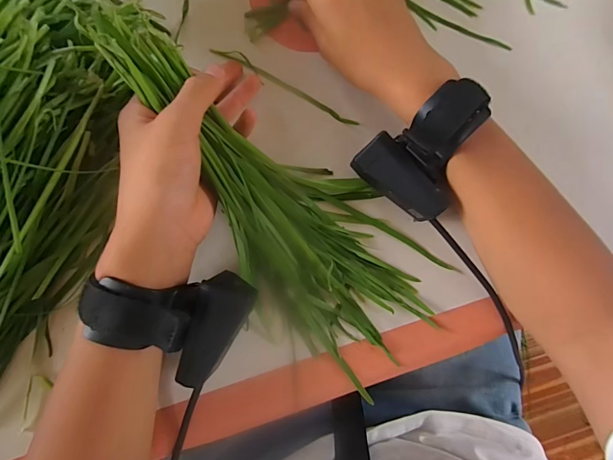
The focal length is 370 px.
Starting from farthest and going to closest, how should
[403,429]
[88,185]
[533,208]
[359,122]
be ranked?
1. [403,429]
2. [359,122]
3. [88,185]
4. [533,208]

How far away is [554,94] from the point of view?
1.023ft

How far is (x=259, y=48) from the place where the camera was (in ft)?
0.977

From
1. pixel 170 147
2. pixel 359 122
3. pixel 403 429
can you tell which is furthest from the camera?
pixel 403 429

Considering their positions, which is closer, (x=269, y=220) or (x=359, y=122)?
(x=269, y=220)

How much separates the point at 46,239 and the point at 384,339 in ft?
0.811

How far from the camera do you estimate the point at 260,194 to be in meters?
0.253

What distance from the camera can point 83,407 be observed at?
0.206 metres

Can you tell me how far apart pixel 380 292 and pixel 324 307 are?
4.3cm

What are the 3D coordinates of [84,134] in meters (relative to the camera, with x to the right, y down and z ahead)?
(-0.149, -0.064, 0.249)

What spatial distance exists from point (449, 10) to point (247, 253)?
0.858 ft

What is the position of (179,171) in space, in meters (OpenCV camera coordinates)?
(-0.073, -0.033, 0.212)

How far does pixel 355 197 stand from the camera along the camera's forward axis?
0.943ft

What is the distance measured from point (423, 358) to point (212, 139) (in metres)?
0.215

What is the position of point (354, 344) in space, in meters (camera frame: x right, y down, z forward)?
(0.035, 0.083, 0.274)

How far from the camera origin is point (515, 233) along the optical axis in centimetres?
24.0

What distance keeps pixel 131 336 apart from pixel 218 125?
0.137 meters

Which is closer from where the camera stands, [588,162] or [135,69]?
[135,69]

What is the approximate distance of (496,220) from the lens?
0.809 feet

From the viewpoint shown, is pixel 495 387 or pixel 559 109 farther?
pixel 495 387

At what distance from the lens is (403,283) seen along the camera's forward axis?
11.12 inches

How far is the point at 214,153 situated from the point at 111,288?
101 millimetres

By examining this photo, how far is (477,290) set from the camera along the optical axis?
0.279m
